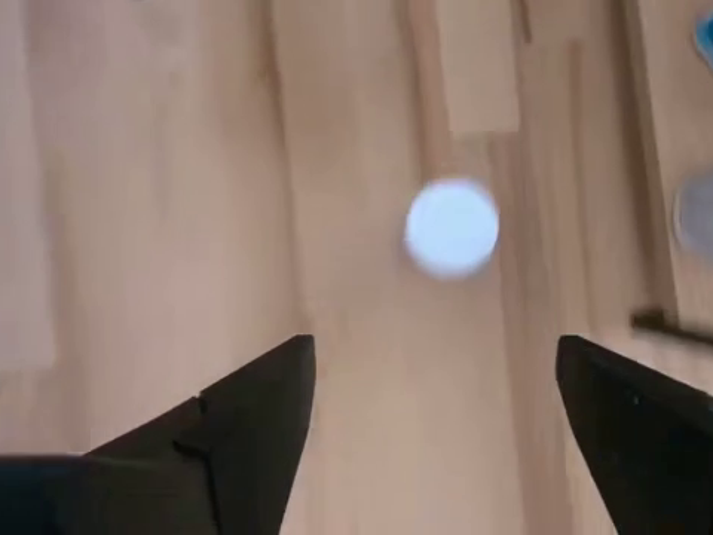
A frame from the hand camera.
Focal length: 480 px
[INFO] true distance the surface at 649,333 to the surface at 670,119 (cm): 11
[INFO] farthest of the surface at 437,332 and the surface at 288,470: surface at 437,332
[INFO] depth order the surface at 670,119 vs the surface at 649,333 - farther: surface at 649,333
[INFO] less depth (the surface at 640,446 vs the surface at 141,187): surface at 640,446
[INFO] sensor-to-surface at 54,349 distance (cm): 28
